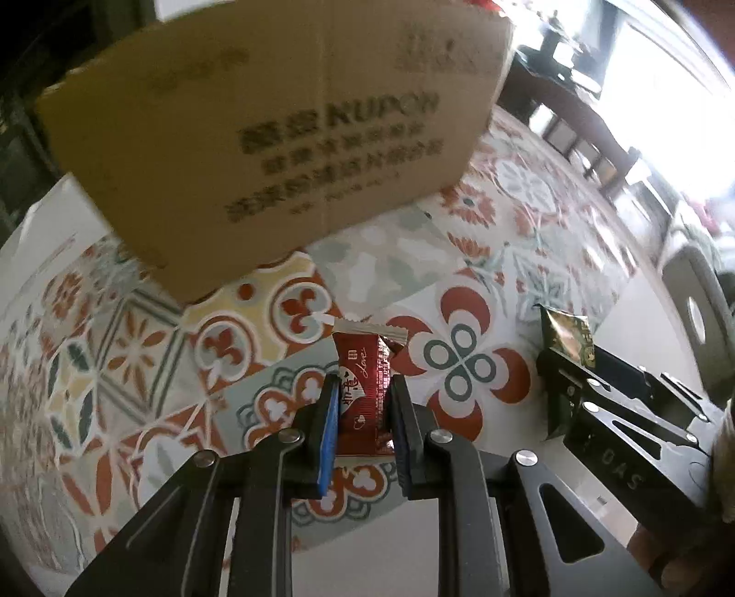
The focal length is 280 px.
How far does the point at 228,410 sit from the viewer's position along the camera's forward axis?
133 millimetres

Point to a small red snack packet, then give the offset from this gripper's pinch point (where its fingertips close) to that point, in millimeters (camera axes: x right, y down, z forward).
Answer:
(364, 390), offset (1, -3, -17)

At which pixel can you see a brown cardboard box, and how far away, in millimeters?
(257, 137), 90 millimeters

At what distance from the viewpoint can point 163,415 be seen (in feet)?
0.414

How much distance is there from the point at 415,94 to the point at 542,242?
0.538ft

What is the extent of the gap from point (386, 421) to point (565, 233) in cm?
23.8

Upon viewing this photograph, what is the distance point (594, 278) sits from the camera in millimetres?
192

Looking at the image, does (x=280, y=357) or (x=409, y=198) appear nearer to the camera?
(x=280, y=357)

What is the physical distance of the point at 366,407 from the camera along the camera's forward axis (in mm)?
111

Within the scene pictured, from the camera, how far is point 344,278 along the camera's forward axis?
170 millimetres

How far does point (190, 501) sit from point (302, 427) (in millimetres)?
45

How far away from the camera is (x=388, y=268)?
17.5 cm

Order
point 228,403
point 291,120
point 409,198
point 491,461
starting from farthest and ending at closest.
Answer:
point 409,198 → point 228,403 → point 291,120 → point 491,461

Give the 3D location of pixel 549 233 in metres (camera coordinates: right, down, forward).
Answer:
(0.165, -0.070, 0.206)

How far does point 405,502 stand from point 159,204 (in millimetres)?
179

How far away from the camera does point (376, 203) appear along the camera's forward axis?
0.173 meters

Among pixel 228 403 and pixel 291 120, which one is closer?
pixel 291 120

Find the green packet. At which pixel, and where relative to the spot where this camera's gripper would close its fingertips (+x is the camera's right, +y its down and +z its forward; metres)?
(567,339), offset (0.128, -0.018, 0.013)

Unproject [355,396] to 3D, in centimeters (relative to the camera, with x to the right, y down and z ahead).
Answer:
(-0.3, 3.4, 11.2)

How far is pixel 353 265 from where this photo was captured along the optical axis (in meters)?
0.175
